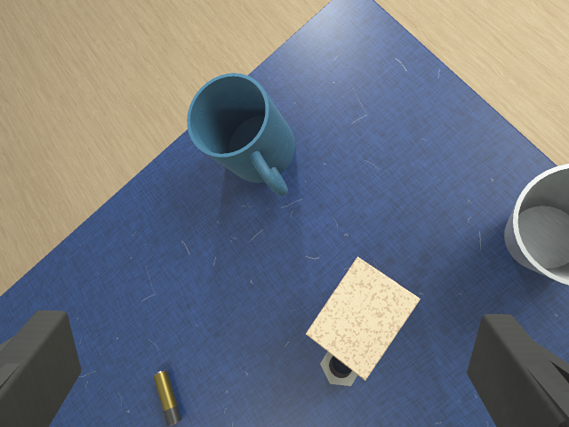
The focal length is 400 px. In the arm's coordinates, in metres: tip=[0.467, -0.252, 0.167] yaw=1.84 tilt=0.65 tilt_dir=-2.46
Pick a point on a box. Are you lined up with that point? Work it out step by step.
Box: at (362, 318)
Going straight down, the gripper lands at: (355, 304)
Offset right in the picture ~ 0.005 m
Offset up in the picture ~ -0.009 m
Picture right, in the arm's axes = (cos(yaw), sin(yaw)) = (cos(1.84), sin(1.84)) = (-0.266, 0.964)
Picture up, in the arm's axes = (-sin(yaw), cos(yaw)) = (-0.964, -0.266)
Move = offset right * picture right + offset up * picture up = 0.005 * (-0.266, 0.964) + (-0.009) * (-0.964, -0.266) = (0.007, 0.007) m
Target = tip + move = (0.467, -0.252) + (0.007, 0.007) = (0.474, -0.245) m
Distance to move = sqrt(0.007**2 + 0.007**2) = 0.010 m
Lined up (within 0.02 m)? 0.010 < 0.02, so yes
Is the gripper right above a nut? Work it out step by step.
Nut: at (334, 374)
Going straight down, the gripper lands at: (355, 304)
Offset right in the picture ~ -0.026 m
Offset up in the picture ~ -0.065 m
Picture right, in the arm's axes = (cos(yaw), sin(yaw)) = (cos(1.84), sin(1.84)) = (-0.266, 0.964)
Picture up, in the arm's axes = (-sin(yaw), cos(yaw)) = (-0.964, -0.266)
Move = offset right * picture right + offset up * picture up = -0.026 * (-0.266, 0.964) + (-0.065) * (-0.964, -0.266) = (0.070, -0.008) m
Target = tip + move = (0.467, -0.252) + (0.070, -0.008) = (0.537, -0.260) m
Distance to move = sqrt(0.070**2 + (-0.008)**2) = 0.070 m
Lined up (within 0.02 m)? 0.070 >= 0.02, so no
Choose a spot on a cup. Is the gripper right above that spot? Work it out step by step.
Cup: at (542, 225)
Going straight down, the gripper lands at: (355, 304)
Offset right in the picture ~ 0.151 m
Offset up in the picture ~ 0.066 m
Picture right, in the arm's axes = (cos(yaw), sin(yaw)) = (cos(1.84), sin(1.84)) = (-0.266, 0.964)
Picture up, in the arm's axes = (-sin(yaw), cos(yaw)) = (-0.964, -0.266)
Move = offset right * picture right + offset up * picture up = 0.151 * (-0.266, 0.964) + 0.066 * (-0.964, -0.266) = (-0.104, 0.128) m
Target = tip + move = (0.467, -0.252) + (-0.104, 0.128) = (0.363, -0.124) m
Distance to move = sqrt((-0.104)**2 + 0.128**2) = 0.165 m
Lined up (within 0.02 m)? 0.165 >= 0.02, so no
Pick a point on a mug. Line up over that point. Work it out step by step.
Mug: at (236, 124)
Going straight down, the gripper lands at: (355, 304)
Offset right in the picture ~ -0.131 m
Offset up in the picture ~ 0.182 m
Picture right, in the arm's axes = (cos(yaw), sin(yaw)) = (cos(1.84), sin(1.84)) = (-0.266, 0.964)
Picture up, in the arm's axes = (-sin(yaw), cos(yaw)) = (-0.964, -0.266)
Move = offset right * picture right + offset up * picture up = -0.131 * (-0.266, 0.964) + 0.182 * (-0.964, -0.266) = (-0.141, -0.175) m
Target = tip + move = (0.467, -0.252) + (-0.141, -0.175) = (0.326, -0.427) m
Distance to move = sqrt((-0.141)**2 + (-0.175)**2) = 0.225 m
Lined up before moving (within 0.02 m)? 0.225 >= 0.02, so no
